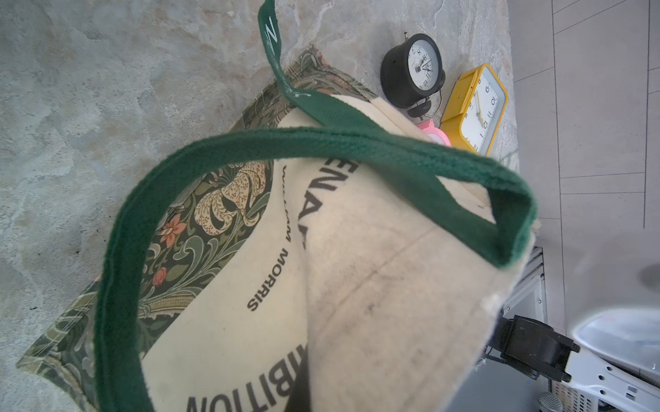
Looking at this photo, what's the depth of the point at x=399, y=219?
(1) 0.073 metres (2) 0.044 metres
(1)

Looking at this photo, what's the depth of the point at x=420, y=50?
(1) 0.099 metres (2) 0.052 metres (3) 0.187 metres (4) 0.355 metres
(4)

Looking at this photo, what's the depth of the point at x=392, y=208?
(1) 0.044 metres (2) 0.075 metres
(2)

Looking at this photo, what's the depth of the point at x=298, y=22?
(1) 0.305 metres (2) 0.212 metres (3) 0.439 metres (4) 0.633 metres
(1)

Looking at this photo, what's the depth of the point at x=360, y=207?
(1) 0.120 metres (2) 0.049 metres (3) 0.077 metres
(3)

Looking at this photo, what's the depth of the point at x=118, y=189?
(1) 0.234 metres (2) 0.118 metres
(1)

